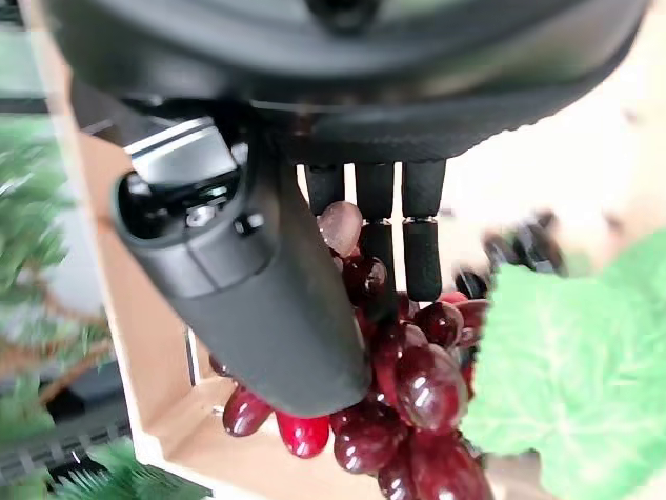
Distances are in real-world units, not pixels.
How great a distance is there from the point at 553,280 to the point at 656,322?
0.023m

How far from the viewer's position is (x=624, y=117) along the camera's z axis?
7.70 inches

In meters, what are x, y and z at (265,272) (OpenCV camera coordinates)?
(-0.011, 0.004, 0.053)

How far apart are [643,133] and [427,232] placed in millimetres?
170

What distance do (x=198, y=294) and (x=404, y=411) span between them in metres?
0.068

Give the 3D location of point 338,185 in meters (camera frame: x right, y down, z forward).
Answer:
(0.002, -0.028, 0.137)

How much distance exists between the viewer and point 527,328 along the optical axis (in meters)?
0.083

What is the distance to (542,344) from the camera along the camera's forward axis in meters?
0.081

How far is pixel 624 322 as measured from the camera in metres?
0.076

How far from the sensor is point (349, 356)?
0.078m

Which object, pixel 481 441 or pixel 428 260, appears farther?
pixel 428 260

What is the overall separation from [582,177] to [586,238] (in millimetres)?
42

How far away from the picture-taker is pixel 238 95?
1.89 inches

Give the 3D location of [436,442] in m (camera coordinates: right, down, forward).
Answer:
(0.031, 0.058, 0.094)

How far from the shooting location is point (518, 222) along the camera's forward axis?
9.13 inches

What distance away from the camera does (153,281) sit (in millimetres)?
53

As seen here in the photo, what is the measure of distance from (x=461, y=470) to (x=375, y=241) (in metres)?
0.088

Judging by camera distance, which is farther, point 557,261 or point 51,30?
point 557,261

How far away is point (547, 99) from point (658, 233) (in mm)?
71

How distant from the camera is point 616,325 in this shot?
7.6 cm

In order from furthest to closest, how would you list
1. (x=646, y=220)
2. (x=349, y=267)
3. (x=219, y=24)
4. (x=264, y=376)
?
(x=646, y=220), (x=349, y=267), (x=264, y=376), (x=219, y=24)

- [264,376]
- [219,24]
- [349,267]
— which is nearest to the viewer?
[219,24]
